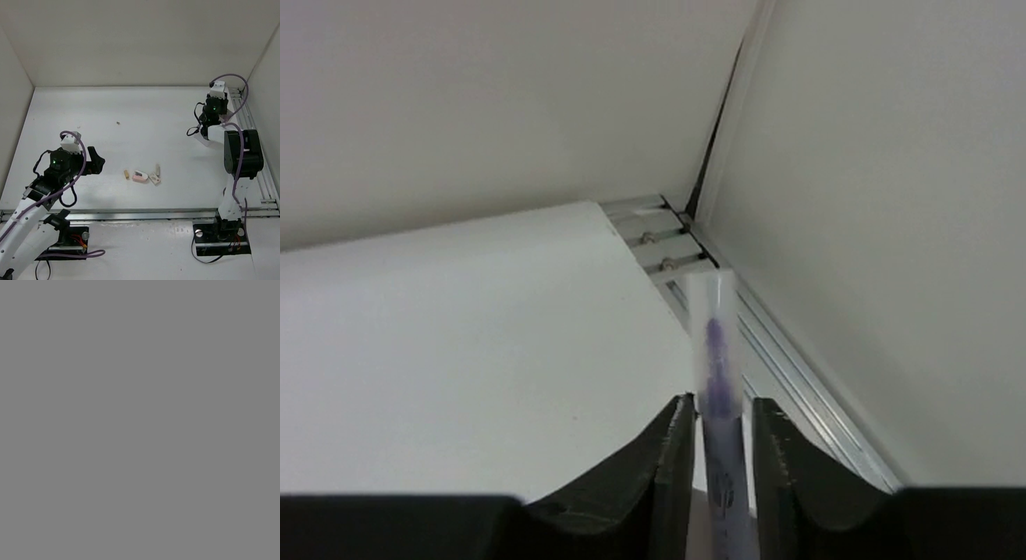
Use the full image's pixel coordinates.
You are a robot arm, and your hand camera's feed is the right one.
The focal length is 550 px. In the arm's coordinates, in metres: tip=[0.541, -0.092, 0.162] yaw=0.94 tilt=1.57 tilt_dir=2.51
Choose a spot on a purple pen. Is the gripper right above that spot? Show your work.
Purple pen: pixel (719, 350)
Spot straight below the gripper: (720, 408)
Error right in the picture: about -0.004 m
Error up in the picture: about 0.009 m
Picture right, in the arm's axes = (cos(yaw), sin(yaw)) = (cos(0.94), sin(0.94)) = (0.590, 0.808)
Picture up, in the arm's axes = (-sin(yaw), cos(yaw)) = (-0.808, 0.590)
Move = error right * picture right + error up * picture up = -0.004 * (0.590, 0.808) + 0.009 * (-0.808, 0.590) = (-0.010, 0.002) m
Target = tip + move = (0.541, -0.092) + (-0.010, 0.002) = (0.531, -0.090) m
Length of the move = sqrt((-0.010)^2 + 0.002^2) = 0.010 m
Lined up (within 0.02 m)? 0.010 < 0.02, so yes
